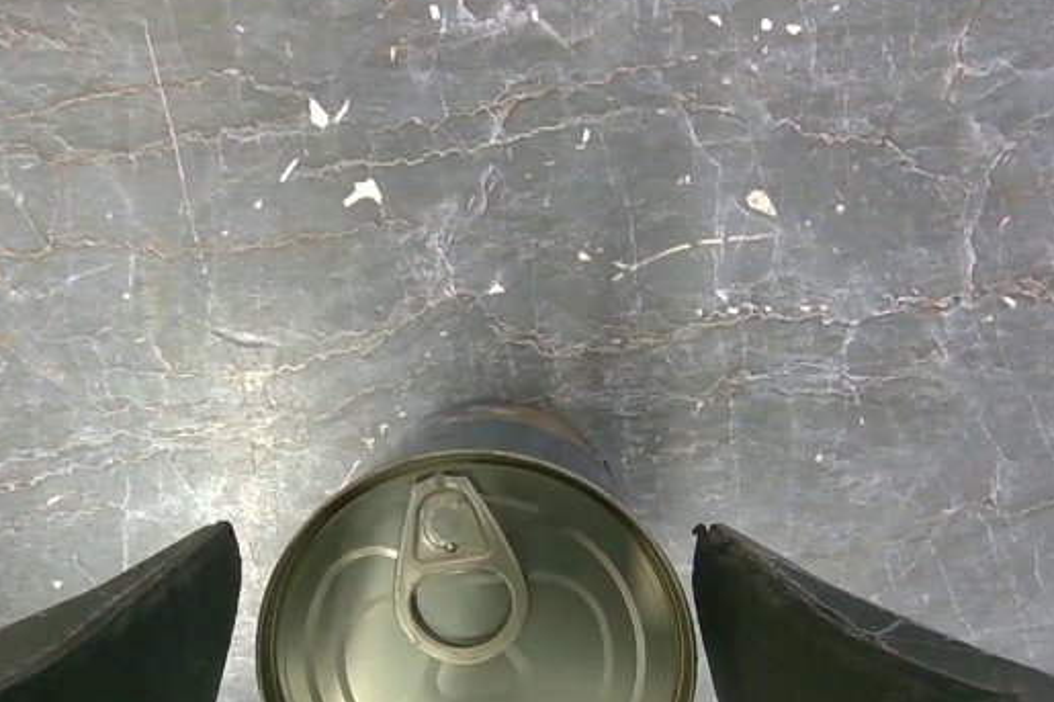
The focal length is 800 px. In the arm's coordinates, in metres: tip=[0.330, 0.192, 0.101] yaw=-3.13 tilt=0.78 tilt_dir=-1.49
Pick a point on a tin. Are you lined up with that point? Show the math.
Tin: pixel (479, 649)
Where the gripper would land if lowered vertically: (462, 553)
Gap right in the picture ≈ 0.005 m
Gap up in the picture ≈ -0.013 m
Picture right, in the arm's axes = (cos(yaw), sin(yaw)) = (cos(-3.13), sin(-3.13)) = (-1.000, -0.012)
Picture up, in the arm's axes = (-sin(yaw), cos(yaw)) = (0.012, -1.000)
Move = gap right · picture right + gap up · picture up = 0.005 · (-1.000, -0.012) + (-0.013) · (0.012, -1.000) = (-0.005, 0.013) m
Target = tip + move = (0.330, 0.192) + (-0.005, 0.013) = (0.325, 0.205) m
Distance to move = √((-0.005)² + 0.013²) = 0.014 m
Lined up (within 0.02 m)? 0.014 < 0.02, so yes
